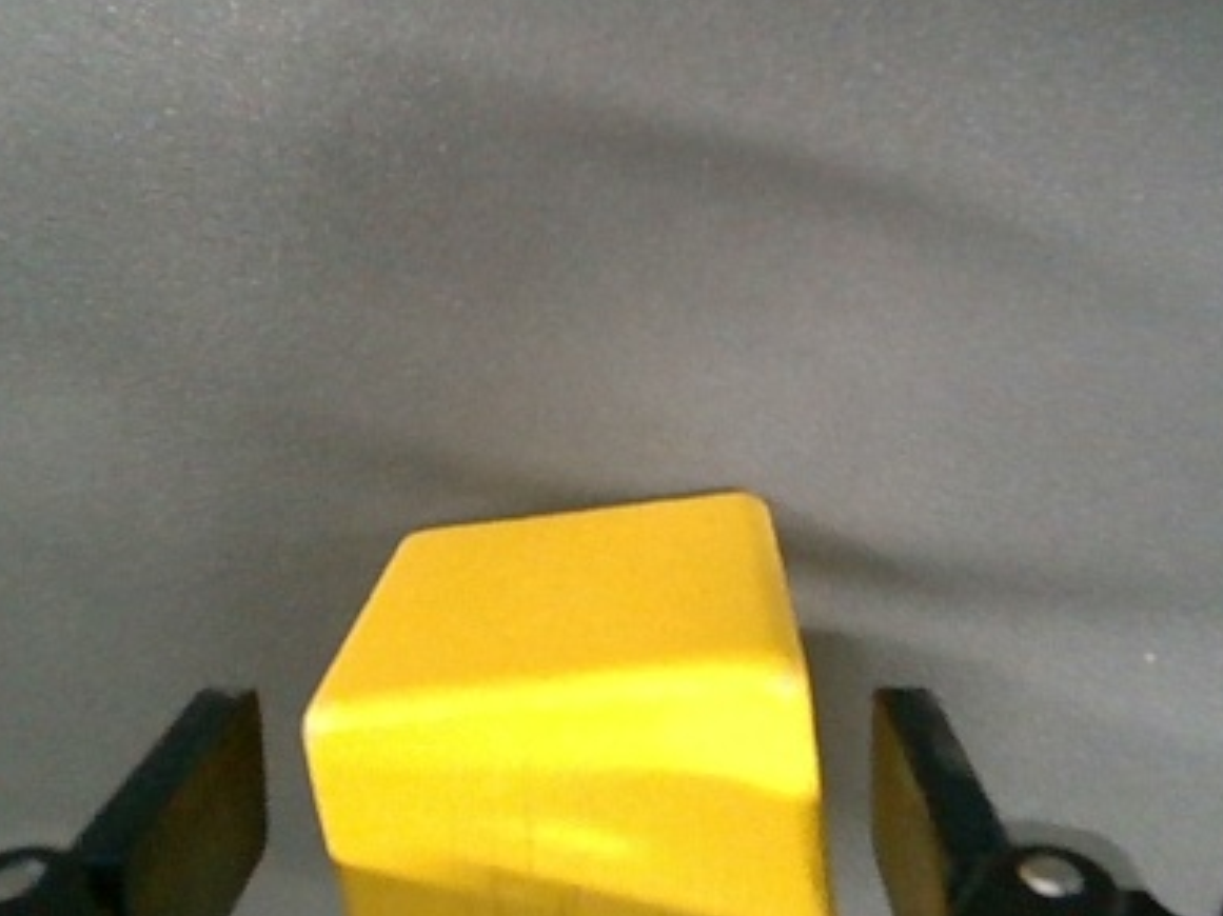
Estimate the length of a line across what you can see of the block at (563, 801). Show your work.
True size ≈ 4.7 cm
Edges: (324, 828), (817, 773)
Apparent size = sqrt((817 - 324)^2 + (828 - 773)^2) = 496 px
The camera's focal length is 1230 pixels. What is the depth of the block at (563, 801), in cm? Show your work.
Depth = focal length * true size / apparent size = 1230 * 4.7 / 496 = 11.7 cm
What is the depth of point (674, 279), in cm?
15.7
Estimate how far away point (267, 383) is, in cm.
16.0
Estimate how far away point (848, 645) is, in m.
0.165
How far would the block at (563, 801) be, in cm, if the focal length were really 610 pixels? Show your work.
Depth = focal length * true size / apparent size = 610 * 4.7 / 496 = 5.8 cm
